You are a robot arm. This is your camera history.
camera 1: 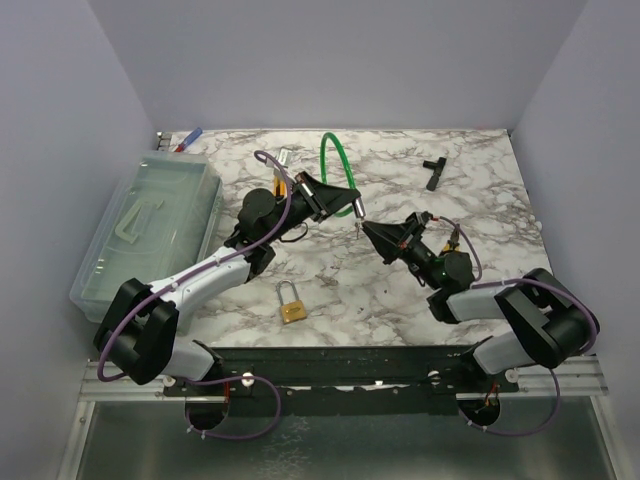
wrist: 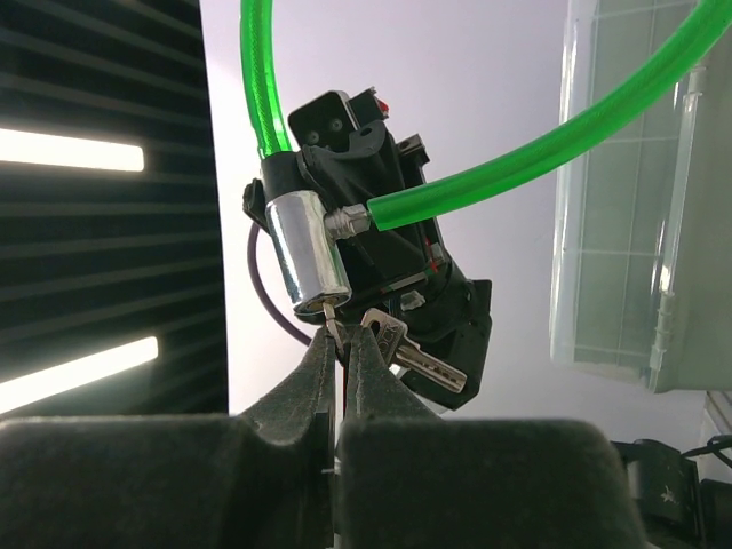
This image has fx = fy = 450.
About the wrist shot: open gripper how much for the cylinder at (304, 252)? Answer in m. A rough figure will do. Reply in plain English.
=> Somewhere near 0.02 metres.
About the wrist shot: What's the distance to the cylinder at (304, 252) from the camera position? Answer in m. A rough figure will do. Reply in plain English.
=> Close to 0.15 metres.
